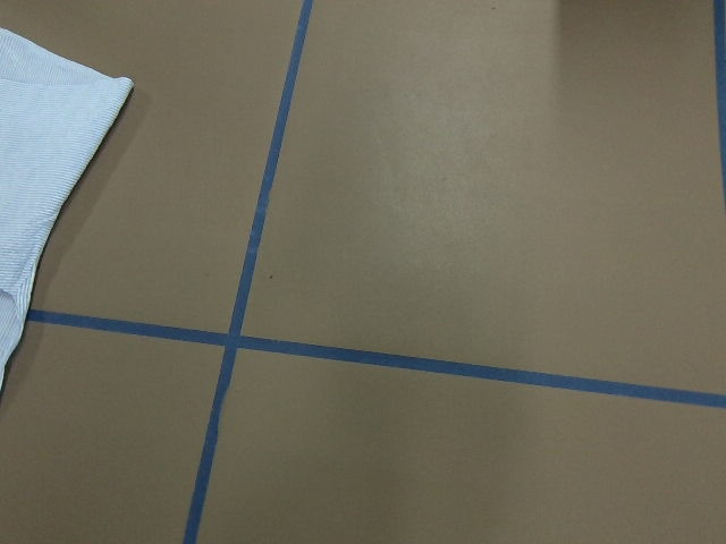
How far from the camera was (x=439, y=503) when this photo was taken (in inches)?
15.00

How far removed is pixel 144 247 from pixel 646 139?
0.45 m

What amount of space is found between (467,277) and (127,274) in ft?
0.94

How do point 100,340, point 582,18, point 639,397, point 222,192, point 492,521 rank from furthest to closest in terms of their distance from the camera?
point 582,18 > point 222,192 > point 100,340 > point 639,397 > point 492,521

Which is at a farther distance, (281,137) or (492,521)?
(281,137)

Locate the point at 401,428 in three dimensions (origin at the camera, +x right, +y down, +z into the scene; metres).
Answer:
(0.028, 0.121, 0.398)

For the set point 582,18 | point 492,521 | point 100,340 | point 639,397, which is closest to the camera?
point 492,521

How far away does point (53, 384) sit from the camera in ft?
1.36

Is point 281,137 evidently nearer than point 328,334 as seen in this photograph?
No

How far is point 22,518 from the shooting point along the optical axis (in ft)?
1.27

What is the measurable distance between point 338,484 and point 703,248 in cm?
35.2

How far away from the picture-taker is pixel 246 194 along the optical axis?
46.4 cm

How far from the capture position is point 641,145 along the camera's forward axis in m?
0.47

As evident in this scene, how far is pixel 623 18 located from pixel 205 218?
0.44 m

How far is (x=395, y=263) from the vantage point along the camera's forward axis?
44.0cm

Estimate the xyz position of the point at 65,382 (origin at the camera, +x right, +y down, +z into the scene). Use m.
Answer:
(-0.238, 0.089, 0.416)

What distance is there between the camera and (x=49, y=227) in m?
0.45

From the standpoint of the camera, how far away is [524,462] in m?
0.39

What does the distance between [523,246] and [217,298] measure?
0.851ft

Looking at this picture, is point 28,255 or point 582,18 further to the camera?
point 582,18

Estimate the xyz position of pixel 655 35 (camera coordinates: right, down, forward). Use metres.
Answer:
(0.280, -0.226, 0.503)

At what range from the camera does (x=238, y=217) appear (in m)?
0.46

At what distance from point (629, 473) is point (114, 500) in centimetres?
38.0
